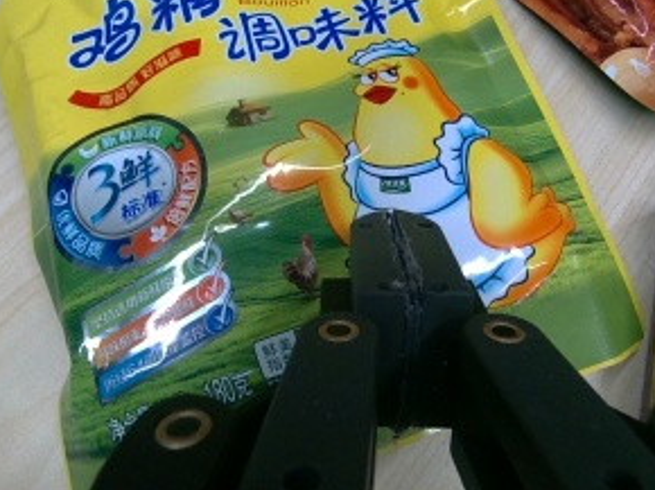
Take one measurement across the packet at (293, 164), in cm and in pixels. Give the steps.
True span ≈ 14.3 cm
Edges: (32, 226), (545, 106)
Span in pixels = √((545 - 32)² + (226 - 106)²) = 527 px
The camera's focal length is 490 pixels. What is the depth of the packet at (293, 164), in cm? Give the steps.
Depth = focal length · true span / span in pixels = 490 · 14.3 / 527 = 13.3 cm
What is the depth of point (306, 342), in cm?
6.8
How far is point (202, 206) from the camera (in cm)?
11.6
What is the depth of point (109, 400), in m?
0.107
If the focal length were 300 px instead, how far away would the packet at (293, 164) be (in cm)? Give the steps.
Depth = focal length · true span / span in pixels = 300 · 14.3 / 527 = 8.1 cm
